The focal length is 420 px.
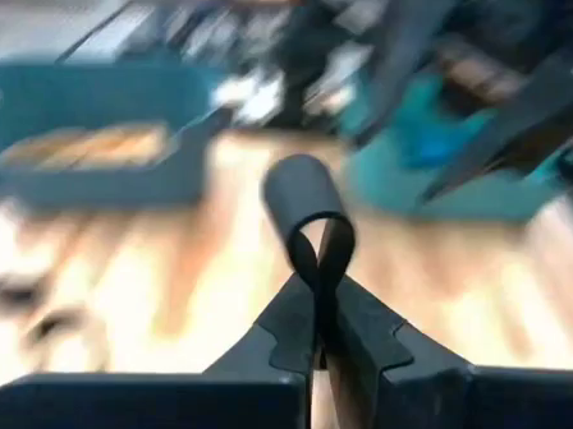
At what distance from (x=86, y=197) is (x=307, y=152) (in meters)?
0.309

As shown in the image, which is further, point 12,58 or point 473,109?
point 12,58

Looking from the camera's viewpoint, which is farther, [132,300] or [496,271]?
[496,271]

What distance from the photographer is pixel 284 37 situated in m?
0.566

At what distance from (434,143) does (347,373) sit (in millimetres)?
559

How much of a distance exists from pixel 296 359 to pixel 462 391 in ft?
0.091

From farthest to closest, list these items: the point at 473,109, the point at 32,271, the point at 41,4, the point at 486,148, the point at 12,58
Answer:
the point at 41,4 > the point at 12,58 > the point at 32,271 > the point at 473,109 > the point at 486,148

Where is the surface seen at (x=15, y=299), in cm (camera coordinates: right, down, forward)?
(-24.7, 7.8, 37.1)

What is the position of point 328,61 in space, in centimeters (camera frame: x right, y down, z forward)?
(5.6, -20.7, 56.3)

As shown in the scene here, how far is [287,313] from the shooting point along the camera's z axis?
3.07 inches

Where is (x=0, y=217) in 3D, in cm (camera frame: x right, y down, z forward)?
(-31.9, 0.4, 45.5)

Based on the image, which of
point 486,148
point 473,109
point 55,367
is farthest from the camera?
point 55,367

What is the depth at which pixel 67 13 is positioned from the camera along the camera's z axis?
396.4cm

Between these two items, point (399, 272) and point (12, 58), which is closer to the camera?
point (399, 272)

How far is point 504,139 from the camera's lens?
164mm

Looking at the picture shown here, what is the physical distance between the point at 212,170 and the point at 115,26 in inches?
155.60

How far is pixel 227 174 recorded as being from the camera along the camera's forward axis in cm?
55.7

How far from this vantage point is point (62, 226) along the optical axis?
0.452 m

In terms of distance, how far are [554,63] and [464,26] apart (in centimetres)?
4.5

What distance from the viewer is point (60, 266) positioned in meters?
0.408

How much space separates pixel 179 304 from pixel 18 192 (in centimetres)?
21.6

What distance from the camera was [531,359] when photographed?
36.3 centimetres

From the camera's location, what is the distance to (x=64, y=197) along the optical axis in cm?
44.1
